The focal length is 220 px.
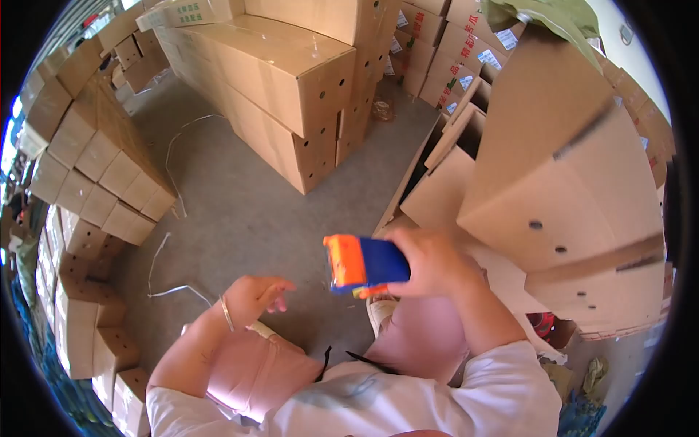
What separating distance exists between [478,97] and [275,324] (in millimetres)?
950

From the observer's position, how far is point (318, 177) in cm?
82.8

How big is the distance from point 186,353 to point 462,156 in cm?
54.3

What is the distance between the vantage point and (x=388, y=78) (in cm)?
105.0

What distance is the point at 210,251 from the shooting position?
0.724 metres

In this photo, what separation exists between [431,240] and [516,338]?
22.7cm

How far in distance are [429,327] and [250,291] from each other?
28.6 cm

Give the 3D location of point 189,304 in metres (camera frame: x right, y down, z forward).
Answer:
(-0.580, 0.357, 0.661)

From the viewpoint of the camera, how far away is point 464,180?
0.349 m

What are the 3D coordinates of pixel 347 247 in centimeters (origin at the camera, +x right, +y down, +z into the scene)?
(0.8, 4.0, 24.5)

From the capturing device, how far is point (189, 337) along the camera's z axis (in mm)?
229

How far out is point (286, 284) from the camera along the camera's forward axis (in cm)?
33.2

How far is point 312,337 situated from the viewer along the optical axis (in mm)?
655

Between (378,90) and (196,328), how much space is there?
120.7 centimetres

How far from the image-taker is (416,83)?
100.8cm

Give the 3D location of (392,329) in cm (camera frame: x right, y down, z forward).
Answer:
(10.1, 22.9, 38.2)

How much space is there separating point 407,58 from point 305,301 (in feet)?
3.900

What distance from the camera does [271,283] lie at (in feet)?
1.028
